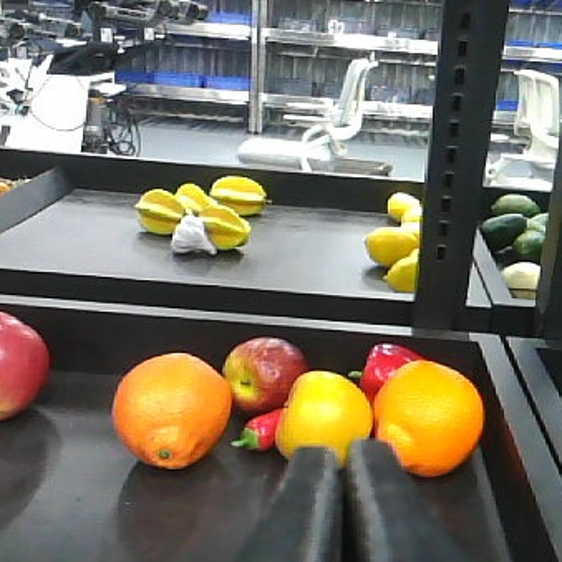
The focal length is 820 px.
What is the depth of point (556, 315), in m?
0.84
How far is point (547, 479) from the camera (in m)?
0.58
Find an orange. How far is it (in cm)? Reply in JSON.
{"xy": [171, 410], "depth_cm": 64.5}
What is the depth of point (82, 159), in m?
1.60
